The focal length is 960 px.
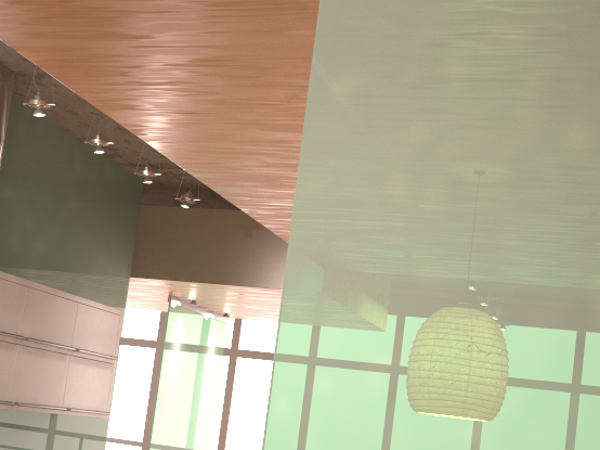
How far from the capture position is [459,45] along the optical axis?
133 centimetres

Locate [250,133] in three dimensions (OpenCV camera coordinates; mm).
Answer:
(-200, -365, 3960)

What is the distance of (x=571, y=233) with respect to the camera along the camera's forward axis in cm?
122

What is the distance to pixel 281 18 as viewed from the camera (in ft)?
9.32

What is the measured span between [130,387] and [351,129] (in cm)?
1113

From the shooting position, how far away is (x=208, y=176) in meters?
4.73

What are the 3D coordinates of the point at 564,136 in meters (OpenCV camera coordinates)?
(0.34, -0.11, 1.26)

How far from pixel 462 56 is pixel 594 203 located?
27cm

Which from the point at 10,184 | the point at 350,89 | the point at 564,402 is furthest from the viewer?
the point at 10,184

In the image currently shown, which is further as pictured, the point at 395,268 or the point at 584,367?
the point at 395,268

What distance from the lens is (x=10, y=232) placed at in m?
5.94

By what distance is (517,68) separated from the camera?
1.30 m

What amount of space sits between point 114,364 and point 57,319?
80 centimetres

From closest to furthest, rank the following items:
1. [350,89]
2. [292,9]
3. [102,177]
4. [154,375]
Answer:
[350,89] → [292,9] → [102,177] → [154,375]

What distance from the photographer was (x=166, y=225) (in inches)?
292

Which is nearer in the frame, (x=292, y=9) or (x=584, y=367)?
(x=584, y=367)

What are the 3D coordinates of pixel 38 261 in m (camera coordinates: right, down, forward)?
(-1.70, 0.24, 6.24)

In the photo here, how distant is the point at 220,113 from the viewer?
148 inches

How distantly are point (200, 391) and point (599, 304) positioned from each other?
7908 millimetres

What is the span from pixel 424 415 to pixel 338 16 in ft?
1.89

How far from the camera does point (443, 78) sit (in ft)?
4.35

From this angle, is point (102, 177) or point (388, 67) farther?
point (102, 177)

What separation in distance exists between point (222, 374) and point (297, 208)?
10.6m
